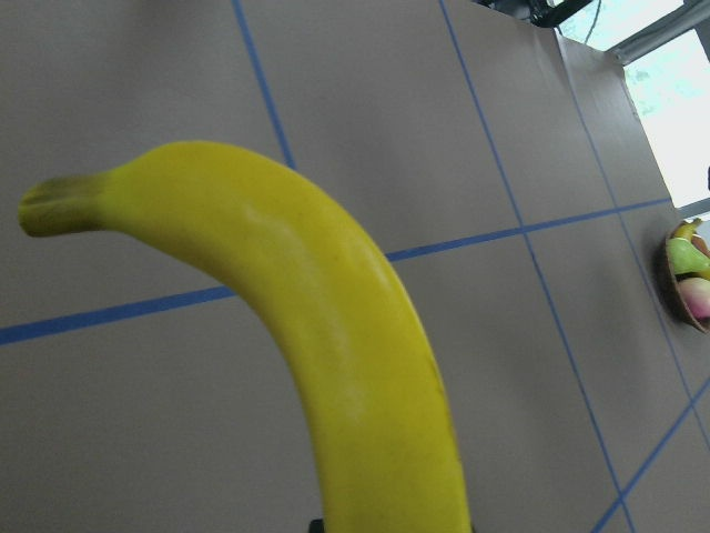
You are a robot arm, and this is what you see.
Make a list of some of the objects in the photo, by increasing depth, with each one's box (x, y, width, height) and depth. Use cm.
- pink fruit: [679, 278, 31, 41]; 105.4 cm
- brown wicker basket: [653, 230, 57, 103]; 107.6 cm

